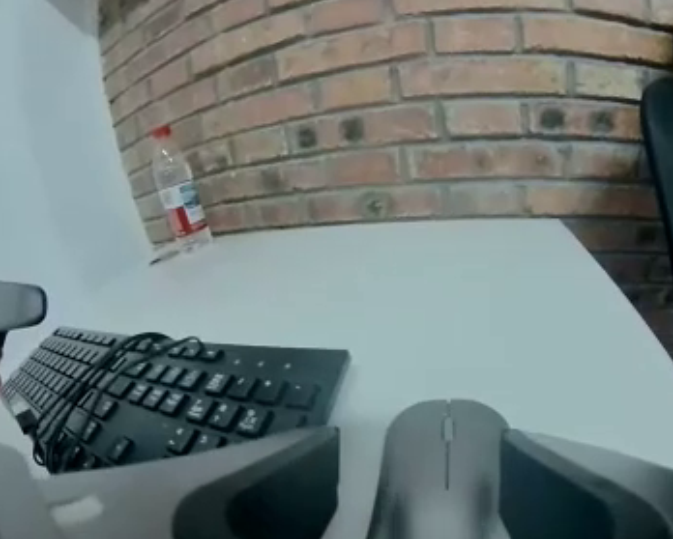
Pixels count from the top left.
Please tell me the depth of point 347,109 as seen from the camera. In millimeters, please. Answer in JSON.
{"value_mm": 423}
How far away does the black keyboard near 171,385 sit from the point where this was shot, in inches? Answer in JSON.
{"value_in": 7.1}
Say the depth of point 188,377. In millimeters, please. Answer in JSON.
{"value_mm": 179}
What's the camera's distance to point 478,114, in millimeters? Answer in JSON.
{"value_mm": 352}
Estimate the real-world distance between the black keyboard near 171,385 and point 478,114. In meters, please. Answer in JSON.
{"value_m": 0.450}
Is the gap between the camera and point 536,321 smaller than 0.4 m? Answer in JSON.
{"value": true}
